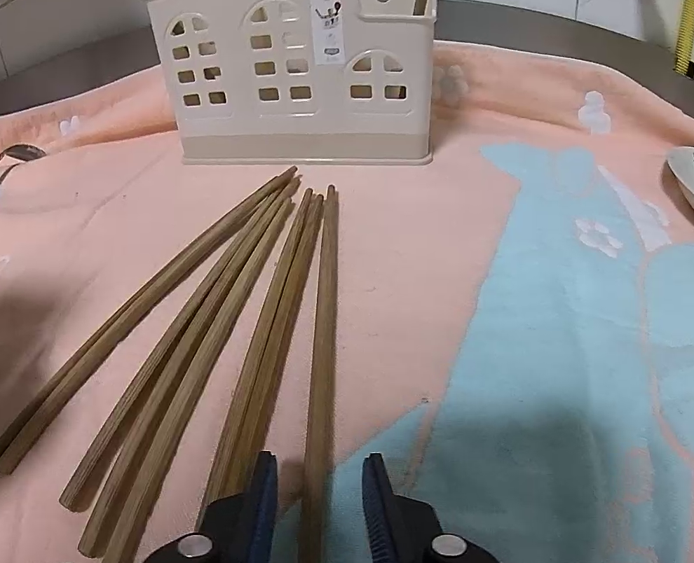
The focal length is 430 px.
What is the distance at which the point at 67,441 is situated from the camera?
0.441ft

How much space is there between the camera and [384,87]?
0.865 ft

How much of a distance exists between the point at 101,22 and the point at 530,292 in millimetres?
498

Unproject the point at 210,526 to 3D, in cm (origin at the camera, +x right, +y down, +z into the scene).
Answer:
(-2.8, 5.1, 7.6)

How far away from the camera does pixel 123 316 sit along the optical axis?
7.16 inches

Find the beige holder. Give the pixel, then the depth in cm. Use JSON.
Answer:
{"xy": [296, 71], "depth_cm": 26.1}

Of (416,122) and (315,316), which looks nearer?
(315,316)

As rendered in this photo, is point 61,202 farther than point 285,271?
Yes

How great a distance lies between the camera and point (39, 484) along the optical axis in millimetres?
119

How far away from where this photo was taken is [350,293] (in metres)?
0.19

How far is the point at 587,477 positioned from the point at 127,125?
46.5cm

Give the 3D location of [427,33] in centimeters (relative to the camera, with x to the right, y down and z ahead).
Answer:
(5.3, -15.9, 23.9)

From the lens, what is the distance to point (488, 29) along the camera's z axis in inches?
13.05

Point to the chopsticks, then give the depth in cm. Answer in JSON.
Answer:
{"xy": [205, 330], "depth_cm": 17.9}

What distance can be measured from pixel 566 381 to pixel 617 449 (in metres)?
0.04

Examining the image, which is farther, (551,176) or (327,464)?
(551,176)

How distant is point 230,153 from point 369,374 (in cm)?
22.2

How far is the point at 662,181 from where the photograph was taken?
0.985 feet

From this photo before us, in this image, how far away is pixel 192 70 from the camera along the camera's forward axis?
0.27m
